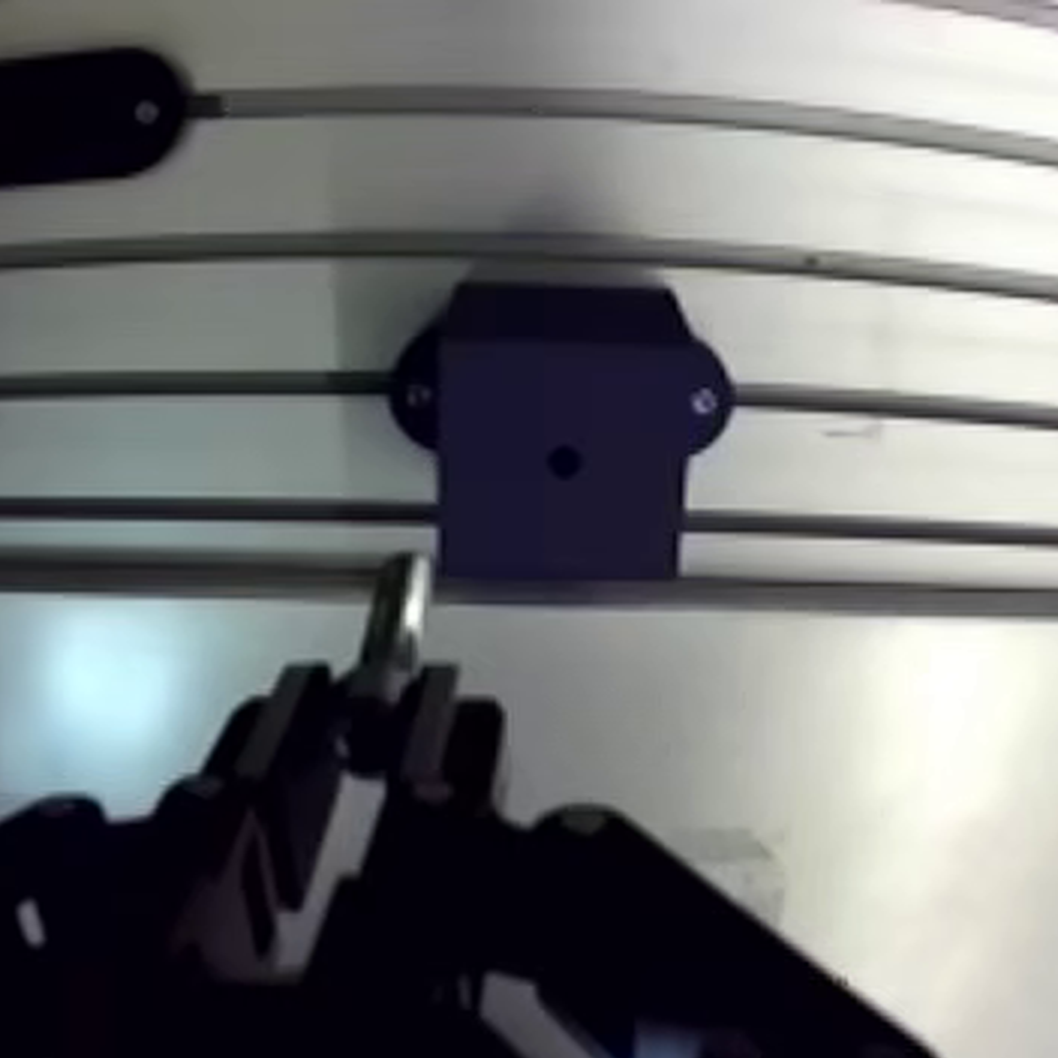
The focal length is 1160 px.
the black holder seen at (560, 389) grip opening (m): 0.11
